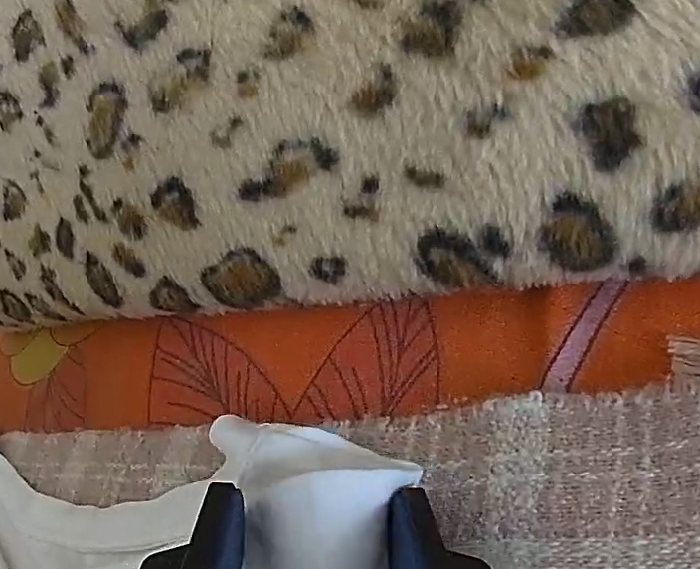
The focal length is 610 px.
Relative to the cushion @ (352,19), the sheet @ (401,337) is further back by 3.7 cm.
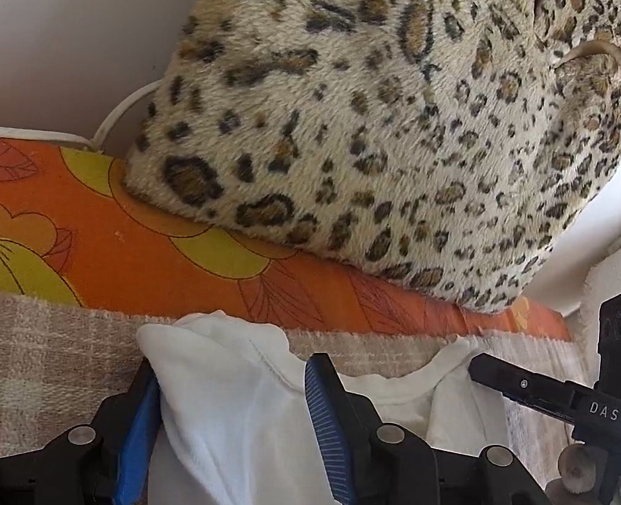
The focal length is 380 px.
Relative to the white garment @ (246,502), the leopard-print cushion @ (399,71) is further back by 5.9 cm.
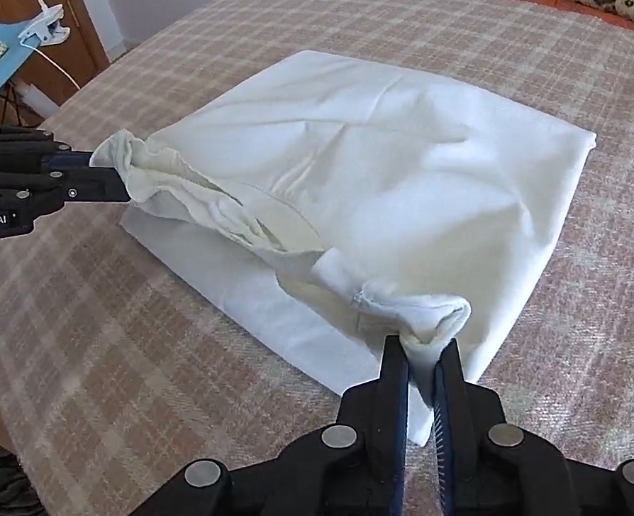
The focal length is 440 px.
Relative to the surface at (620,278), the surface at (151,289) is further back by 7.4 cm.
